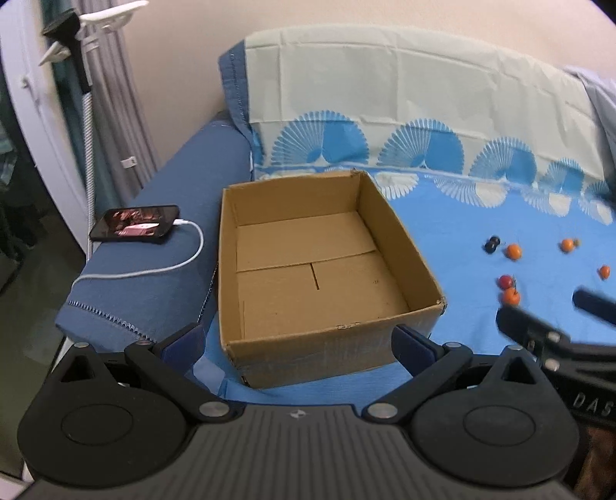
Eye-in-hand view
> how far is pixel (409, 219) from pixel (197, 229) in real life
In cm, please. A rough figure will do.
They're about 48 cm apart.
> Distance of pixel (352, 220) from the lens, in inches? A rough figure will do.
That's 24 in.
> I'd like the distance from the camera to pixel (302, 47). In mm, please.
It's 610 mm away.
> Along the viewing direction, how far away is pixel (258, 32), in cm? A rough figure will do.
Looks like 61 cm.
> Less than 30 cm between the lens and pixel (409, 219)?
No.
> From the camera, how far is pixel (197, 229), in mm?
Maybe 411 mm.
